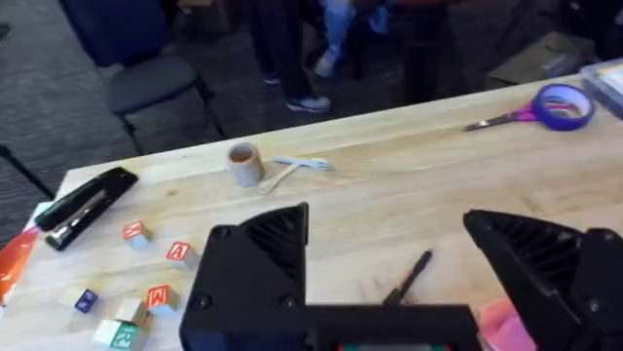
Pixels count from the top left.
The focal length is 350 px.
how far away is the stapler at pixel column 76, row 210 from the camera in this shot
Its depth is about 60.0 cm.
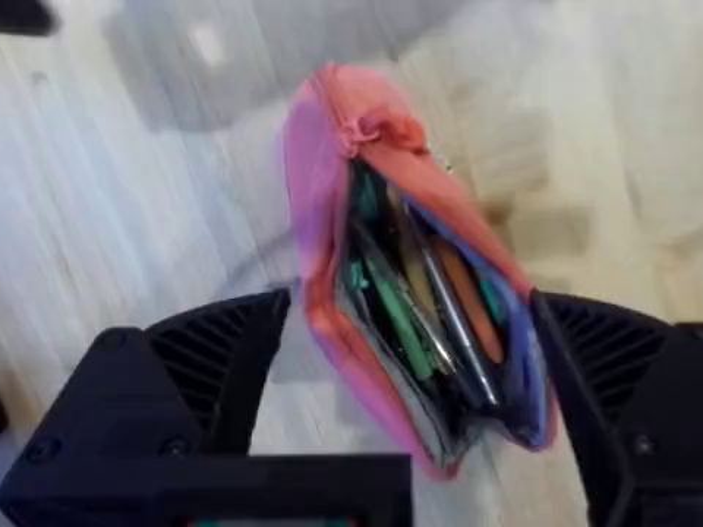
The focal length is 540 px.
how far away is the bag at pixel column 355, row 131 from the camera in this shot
Its depth is about 21.9 cm.
